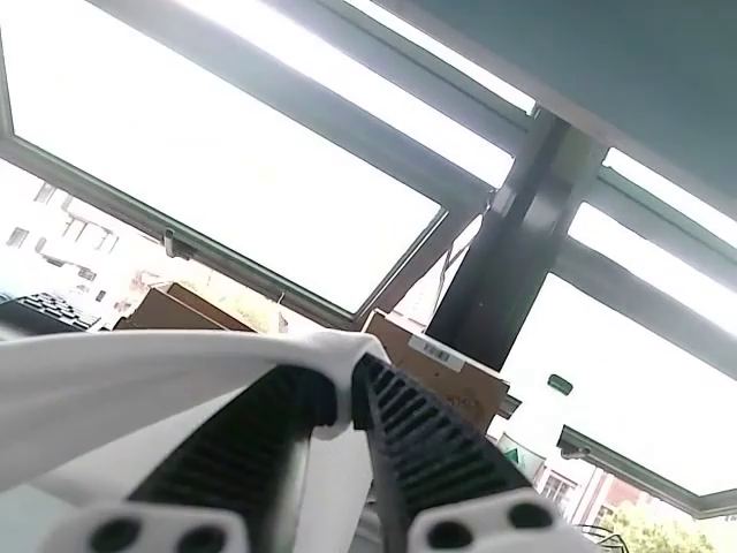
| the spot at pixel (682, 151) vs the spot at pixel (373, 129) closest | the spot at pixel (682, 151) |
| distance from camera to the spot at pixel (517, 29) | 73.2 cm |
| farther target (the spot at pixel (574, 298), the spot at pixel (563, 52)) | the spot at pixel (574, 298) |
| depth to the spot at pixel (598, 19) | 72.0 cm |
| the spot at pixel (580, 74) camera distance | 73.6 cm |
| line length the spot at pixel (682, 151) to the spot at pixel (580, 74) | 18.3 cm |
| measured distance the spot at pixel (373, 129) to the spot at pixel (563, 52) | 42.8 cm |
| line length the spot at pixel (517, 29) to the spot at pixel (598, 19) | 10.8 cm |
